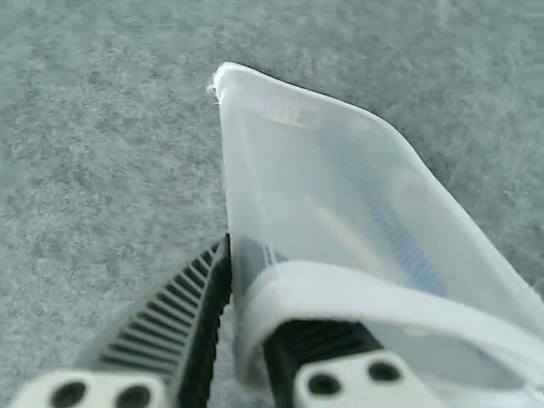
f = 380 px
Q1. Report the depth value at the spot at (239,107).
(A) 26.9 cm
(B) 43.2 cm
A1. (A)

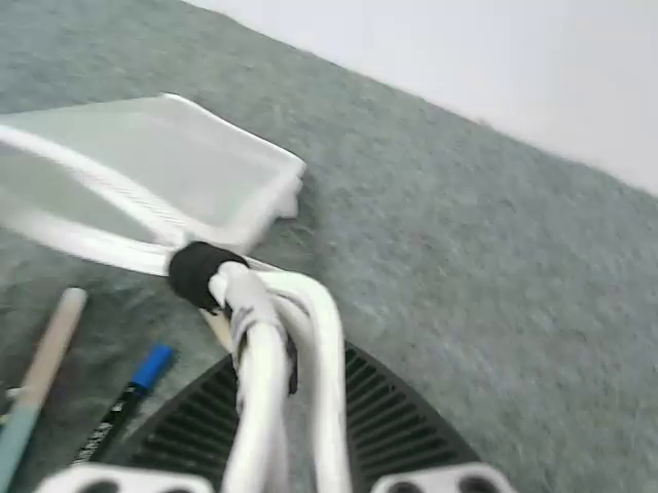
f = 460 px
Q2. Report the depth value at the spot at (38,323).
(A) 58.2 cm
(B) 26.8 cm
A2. (B)

